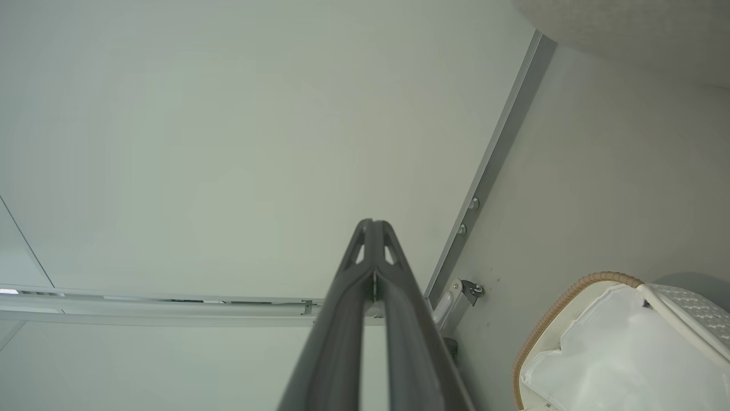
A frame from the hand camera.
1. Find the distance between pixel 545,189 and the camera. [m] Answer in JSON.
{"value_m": 0.594}
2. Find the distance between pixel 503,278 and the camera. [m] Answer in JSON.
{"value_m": 0.698}
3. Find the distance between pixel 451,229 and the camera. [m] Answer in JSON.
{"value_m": 0.821}
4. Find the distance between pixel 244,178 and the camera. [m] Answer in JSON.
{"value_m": 0.654}
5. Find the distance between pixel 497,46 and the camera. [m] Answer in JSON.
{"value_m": 0.560}
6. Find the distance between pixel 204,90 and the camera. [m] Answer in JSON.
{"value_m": 0.541}
